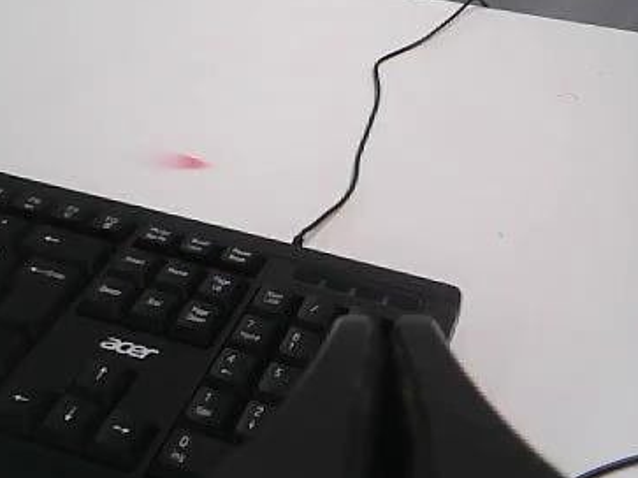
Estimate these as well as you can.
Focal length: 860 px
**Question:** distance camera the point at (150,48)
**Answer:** 57.9 centimeters

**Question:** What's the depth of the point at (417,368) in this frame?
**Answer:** 9.9 centimeters

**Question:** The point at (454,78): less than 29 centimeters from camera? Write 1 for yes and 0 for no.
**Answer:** 0

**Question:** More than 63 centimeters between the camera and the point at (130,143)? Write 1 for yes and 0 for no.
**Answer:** 0

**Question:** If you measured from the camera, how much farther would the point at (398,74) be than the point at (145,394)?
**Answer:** 25.4 centimeters

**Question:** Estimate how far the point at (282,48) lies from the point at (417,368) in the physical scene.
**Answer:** 51.4 centimeters

